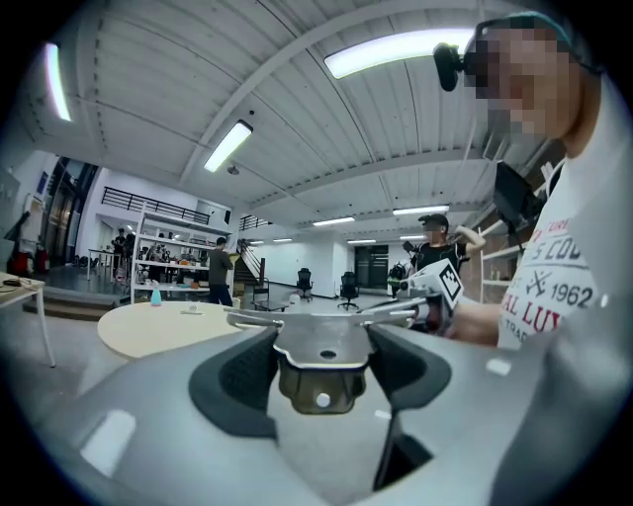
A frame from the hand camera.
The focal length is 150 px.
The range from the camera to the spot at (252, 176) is 251.5 centimetres.
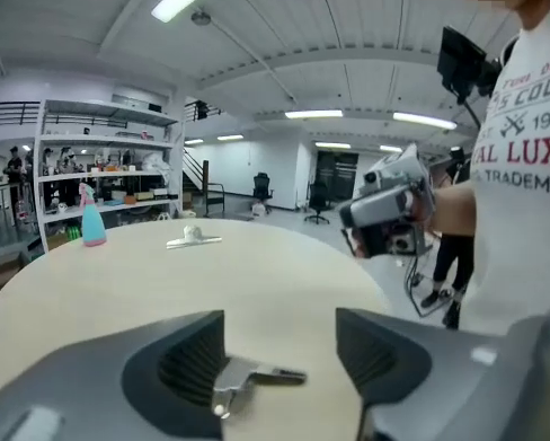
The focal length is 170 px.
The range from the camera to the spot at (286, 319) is 24.6 centimetres.
